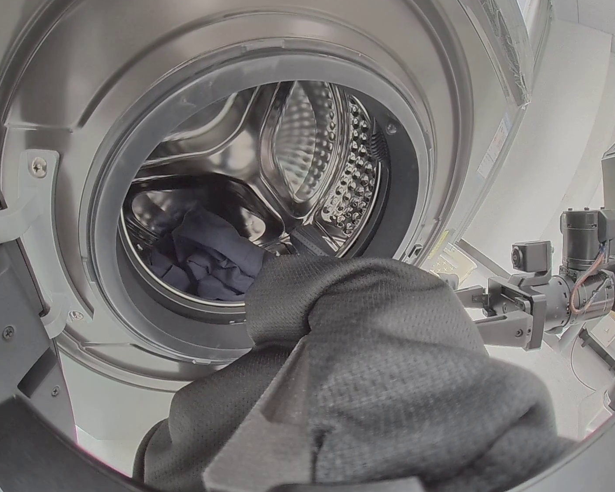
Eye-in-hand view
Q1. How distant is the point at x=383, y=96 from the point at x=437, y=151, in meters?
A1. 0.12 meters.

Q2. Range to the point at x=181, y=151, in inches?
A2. 13 inches.

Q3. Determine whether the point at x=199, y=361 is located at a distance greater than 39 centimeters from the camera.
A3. Nope.

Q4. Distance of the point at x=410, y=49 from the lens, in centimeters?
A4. 12 centimeters.

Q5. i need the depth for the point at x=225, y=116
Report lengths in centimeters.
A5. 33 centimeters.

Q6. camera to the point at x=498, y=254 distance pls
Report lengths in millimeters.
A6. 1777 millimeters.

